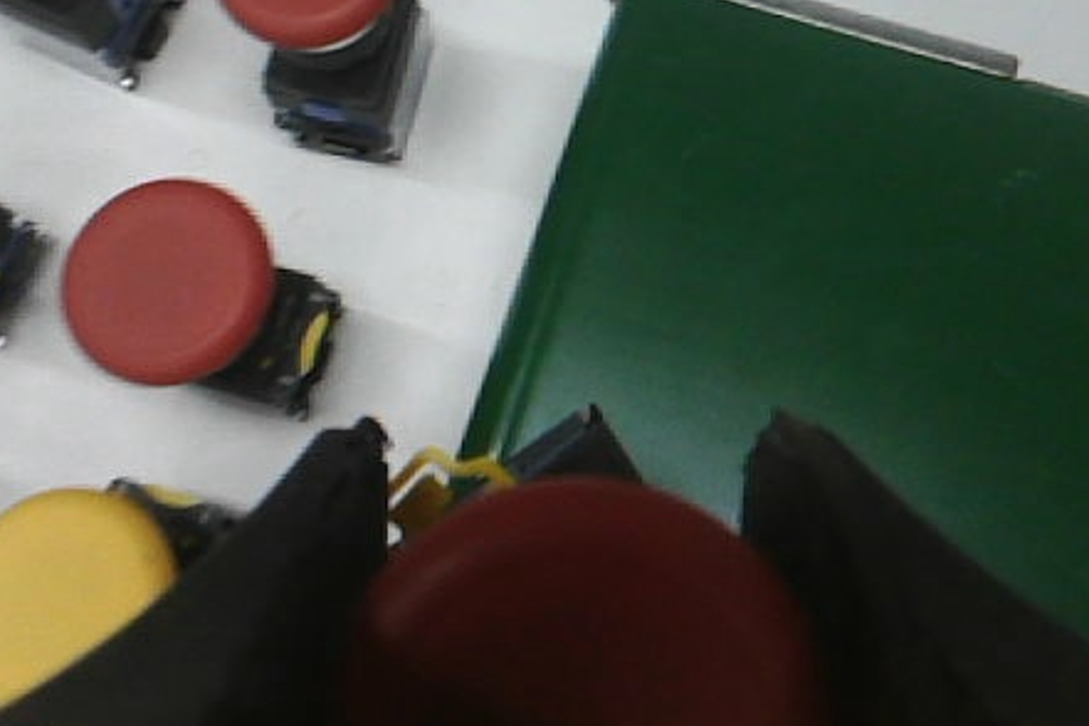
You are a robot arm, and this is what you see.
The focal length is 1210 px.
Give the horizontal direction the red button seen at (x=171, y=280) has to move in to be centred in the image. -> right
Assess: is the red button narrow enough for a finger spread of 2 centimeters? -> no
